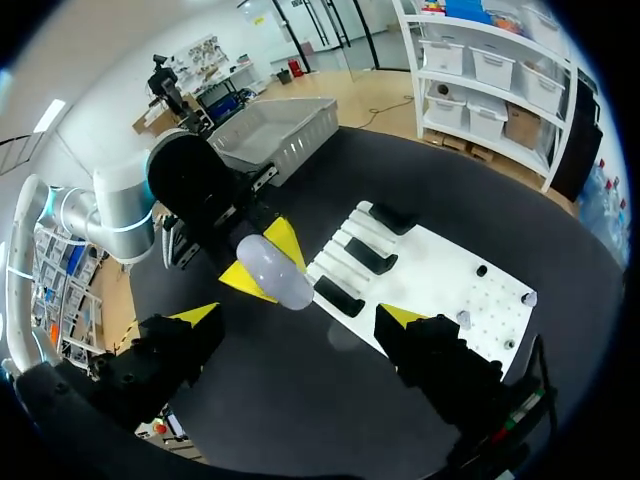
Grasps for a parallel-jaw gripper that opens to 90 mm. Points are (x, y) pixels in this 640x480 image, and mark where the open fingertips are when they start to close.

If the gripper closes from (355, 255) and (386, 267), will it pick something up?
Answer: No

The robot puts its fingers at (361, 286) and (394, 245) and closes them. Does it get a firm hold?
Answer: Yes

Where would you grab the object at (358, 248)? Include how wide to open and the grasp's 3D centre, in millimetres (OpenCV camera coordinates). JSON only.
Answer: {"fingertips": [[361, 275], [380, 247]], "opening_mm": 42, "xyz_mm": [76, 33, 244]}

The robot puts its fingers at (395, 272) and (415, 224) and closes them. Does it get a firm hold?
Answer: No

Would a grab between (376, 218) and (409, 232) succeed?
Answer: No

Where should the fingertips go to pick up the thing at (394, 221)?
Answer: [[384, 236], [401, 211]]

